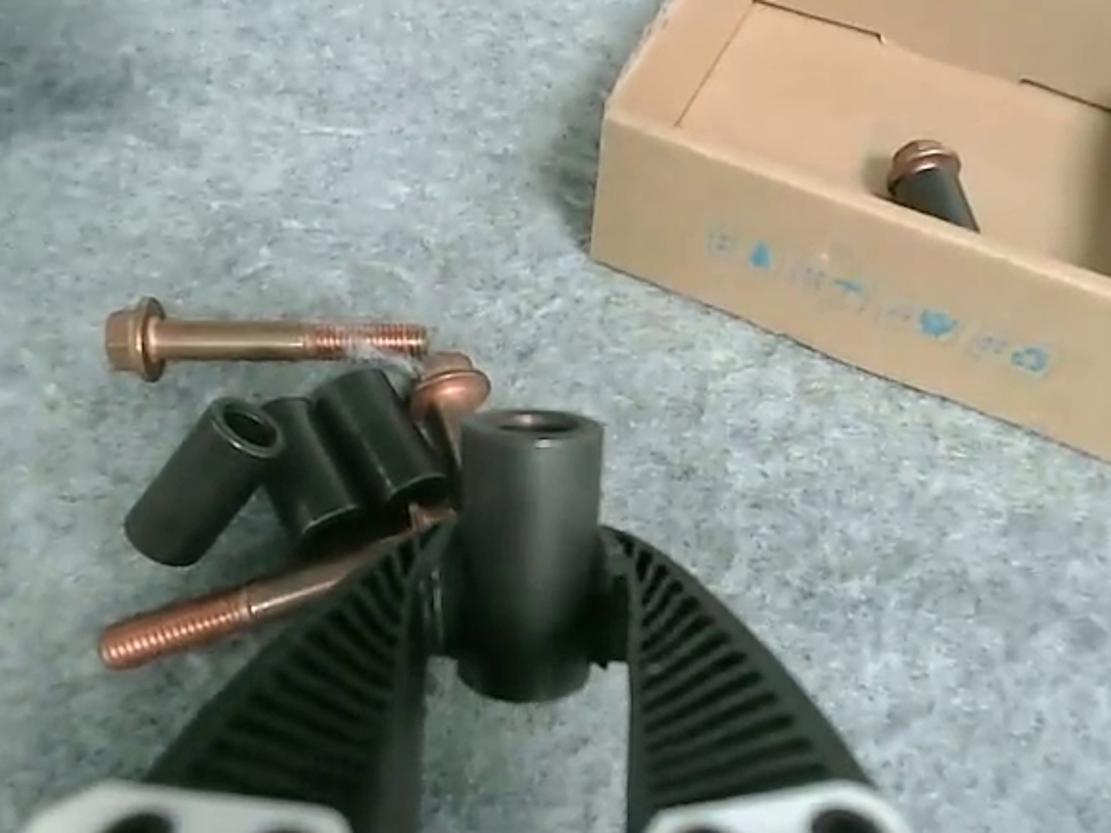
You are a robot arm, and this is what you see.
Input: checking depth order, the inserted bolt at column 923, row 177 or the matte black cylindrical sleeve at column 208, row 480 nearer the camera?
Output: matte black cylindrical sleeve
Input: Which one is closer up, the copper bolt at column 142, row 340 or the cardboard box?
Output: copper bolt
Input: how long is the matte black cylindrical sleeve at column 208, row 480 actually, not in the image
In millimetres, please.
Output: 37
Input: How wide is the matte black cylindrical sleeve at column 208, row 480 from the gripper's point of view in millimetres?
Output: 17
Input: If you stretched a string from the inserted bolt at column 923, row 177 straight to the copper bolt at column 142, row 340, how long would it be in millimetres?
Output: 210
